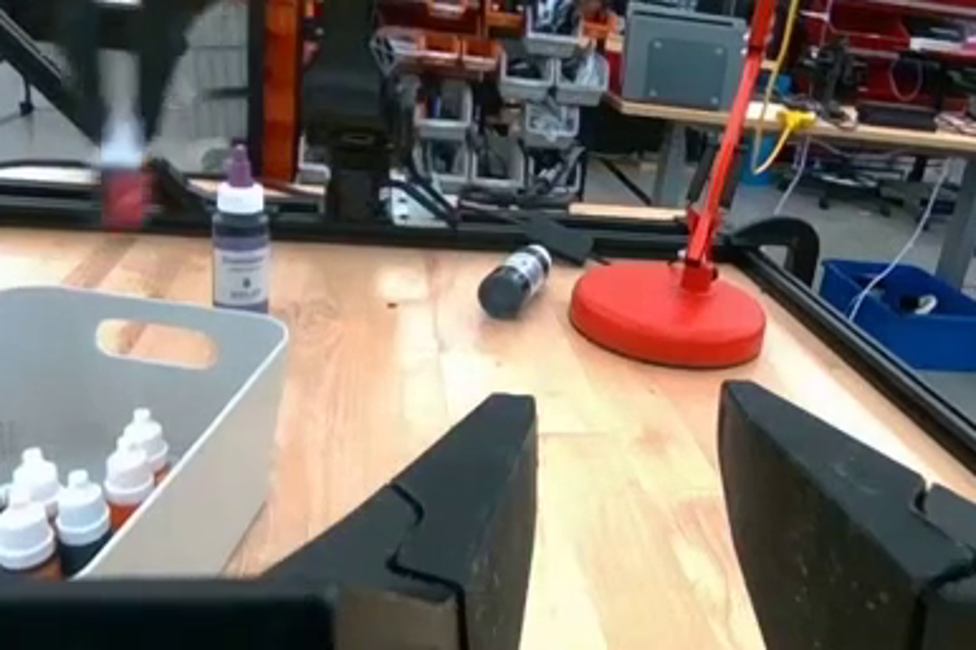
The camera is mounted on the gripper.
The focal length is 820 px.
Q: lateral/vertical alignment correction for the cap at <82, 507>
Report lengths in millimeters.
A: Left: 180 mm; down: 125 mm
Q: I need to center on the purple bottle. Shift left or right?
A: Left
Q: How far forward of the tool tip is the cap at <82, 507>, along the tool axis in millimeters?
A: About 148 mm
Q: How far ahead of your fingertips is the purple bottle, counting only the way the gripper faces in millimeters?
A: About 387 mm
